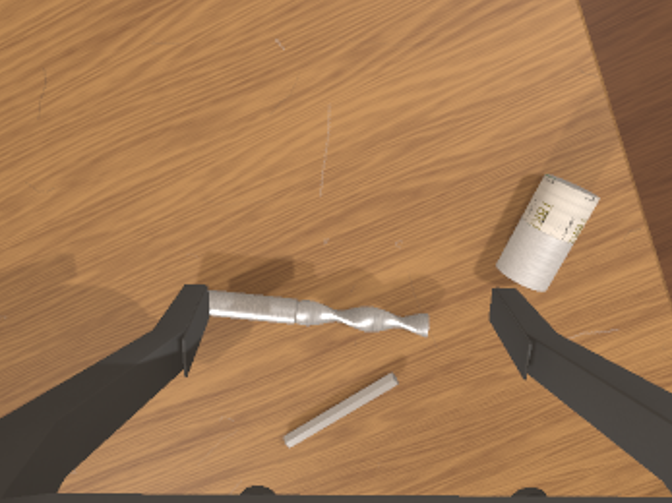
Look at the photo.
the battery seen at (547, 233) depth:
25.7 cm
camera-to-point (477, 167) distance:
27.1 cm
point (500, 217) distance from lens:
28.1 cm
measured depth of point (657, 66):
86.0 cm
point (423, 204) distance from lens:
27.8 cm
